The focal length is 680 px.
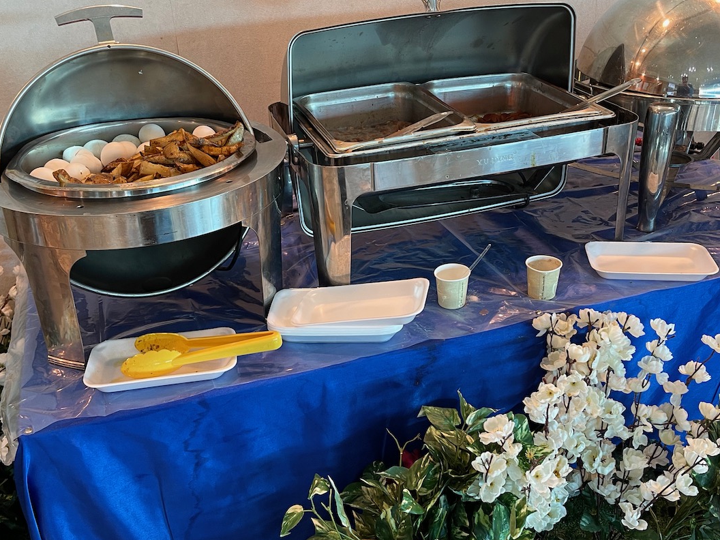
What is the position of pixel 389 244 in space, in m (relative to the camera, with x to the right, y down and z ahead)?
(0.06, -0.06, 1.46)

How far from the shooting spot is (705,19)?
1.37 m

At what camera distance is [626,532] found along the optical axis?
1335 millimetres

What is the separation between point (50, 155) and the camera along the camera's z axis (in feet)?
4.02

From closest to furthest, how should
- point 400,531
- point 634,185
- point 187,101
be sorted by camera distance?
point 400,531
point 187,101
point 634,185

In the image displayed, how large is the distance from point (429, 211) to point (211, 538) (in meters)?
0.73

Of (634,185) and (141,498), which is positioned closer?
(141,498)

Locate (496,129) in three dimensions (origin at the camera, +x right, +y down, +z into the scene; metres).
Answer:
(0.25, -0.26, 1.22)

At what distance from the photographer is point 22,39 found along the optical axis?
1.52 m

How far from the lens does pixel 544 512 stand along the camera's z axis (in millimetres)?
1101

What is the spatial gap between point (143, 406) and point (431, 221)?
734 millimetres

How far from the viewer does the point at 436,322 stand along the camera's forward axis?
1.21 meters

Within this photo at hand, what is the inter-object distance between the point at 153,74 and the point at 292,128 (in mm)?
289

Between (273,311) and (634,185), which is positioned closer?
(273,311)

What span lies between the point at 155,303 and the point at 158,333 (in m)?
0.18

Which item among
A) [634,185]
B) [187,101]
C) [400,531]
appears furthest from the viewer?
[634,185]

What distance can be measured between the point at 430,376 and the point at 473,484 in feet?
0.66

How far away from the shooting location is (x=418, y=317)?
1224 millimetres

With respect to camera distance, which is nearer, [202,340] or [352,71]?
[202,340]

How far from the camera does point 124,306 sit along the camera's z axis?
1.32 meters

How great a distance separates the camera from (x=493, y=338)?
1.19 meters

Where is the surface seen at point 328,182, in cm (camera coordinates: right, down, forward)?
(-5, -15, 116)

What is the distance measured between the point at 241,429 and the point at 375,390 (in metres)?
0.23
